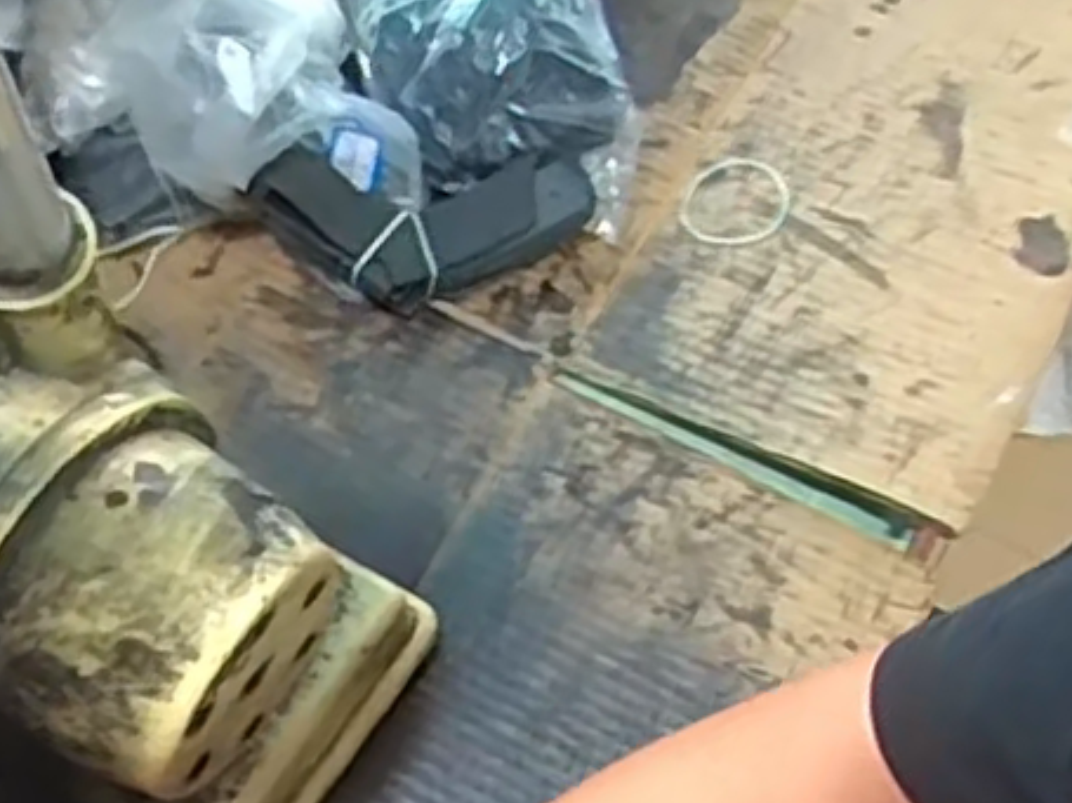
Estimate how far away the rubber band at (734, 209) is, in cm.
70.6
